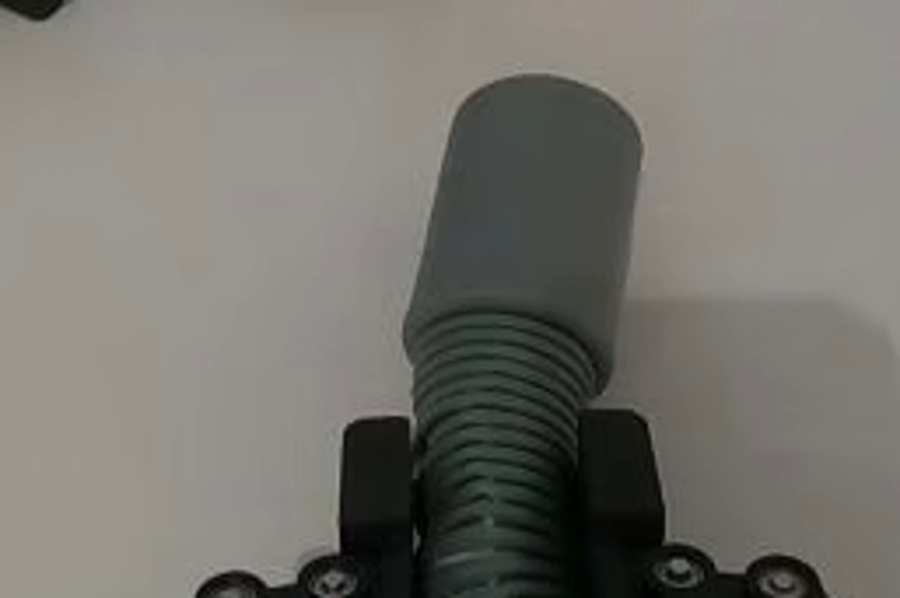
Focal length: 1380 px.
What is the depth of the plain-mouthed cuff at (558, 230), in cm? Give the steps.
Actual span: about 2.6 cm
Edges: (432, 208), (629, 243)
Span in the image = sqrt((629 - 432)^2 + (243 - 208)^2) = 200 px
Depth = focal length * actual span / span in the image = 1380 * 2.6 / 200 = 17.9 cm
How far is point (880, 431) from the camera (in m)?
0.19
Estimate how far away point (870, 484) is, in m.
0.18
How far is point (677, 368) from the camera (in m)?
0.19
